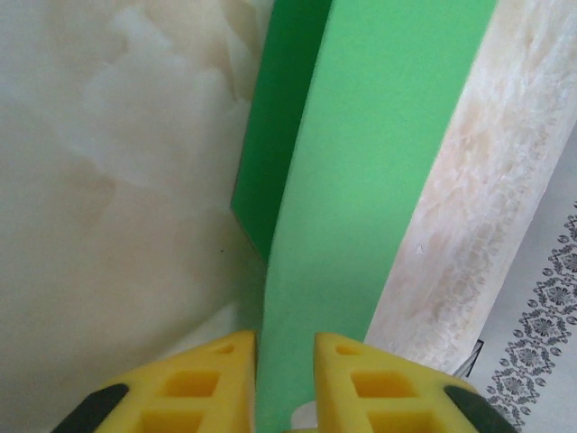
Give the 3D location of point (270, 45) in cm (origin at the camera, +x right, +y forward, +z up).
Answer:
(-0.3, 8.3, 4.1)

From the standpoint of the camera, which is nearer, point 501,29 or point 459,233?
point 501,29

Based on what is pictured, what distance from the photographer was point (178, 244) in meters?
0.087

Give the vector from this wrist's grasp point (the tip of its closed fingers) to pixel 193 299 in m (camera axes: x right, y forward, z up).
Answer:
(-0.025, 0.003, 0.012)

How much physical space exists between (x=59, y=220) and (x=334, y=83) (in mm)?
63

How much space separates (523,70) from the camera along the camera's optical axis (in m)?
0.239

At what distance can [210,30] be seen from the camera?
73 millimetres

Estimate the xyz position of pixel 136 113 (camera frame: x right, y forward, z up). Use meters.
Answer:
(-0.029, 0.069, 0.021)

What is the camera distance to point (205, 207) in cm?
8.9

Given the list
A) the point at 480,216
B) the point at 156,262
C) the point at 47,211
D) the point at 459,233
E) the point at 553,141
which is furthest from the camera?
the point at 553,141

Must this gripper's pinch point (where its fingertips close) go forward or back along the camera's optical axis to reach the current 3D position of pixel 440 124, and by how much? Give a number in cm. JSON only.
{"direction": "forward", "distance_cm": 2.1}

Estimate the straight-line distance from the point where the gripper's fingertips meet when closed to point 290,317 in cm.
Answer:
0.8

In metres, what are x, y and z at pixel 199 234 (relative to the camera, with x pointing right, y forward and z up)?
(-0.021, 0.091, -0.004)

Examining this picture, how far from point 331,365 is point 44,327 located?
2.31 inches

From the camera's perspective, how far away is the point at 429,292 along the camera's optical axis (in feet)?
0.873

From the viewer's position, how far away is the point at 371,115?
9.1 centimetres

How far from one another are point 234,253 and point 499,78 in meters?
0.202

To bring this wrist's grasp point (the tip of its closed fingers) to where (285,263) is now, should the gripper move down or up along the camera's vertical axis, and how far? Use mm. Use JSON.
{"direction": "up", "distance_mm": 24}

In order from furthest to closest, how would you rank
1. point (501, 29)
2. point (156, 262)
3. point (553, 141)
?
point (553, 141) → point (501, 29) → point (156, 262)

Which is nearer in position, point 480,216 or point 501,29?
point 501,29

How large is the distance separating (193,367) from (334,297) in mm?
48

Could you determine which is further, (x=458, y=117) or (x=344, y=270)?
(x=458, y=117)

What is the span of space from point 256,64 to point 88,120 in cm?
4.1

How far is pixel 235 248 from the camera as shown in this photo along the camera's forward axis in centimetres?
10.2

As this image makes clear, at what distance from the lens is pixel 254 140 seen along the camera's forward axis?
0.291ft

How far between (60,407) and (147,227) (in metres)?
0.046

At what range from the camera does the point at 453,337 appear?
41.4 cm
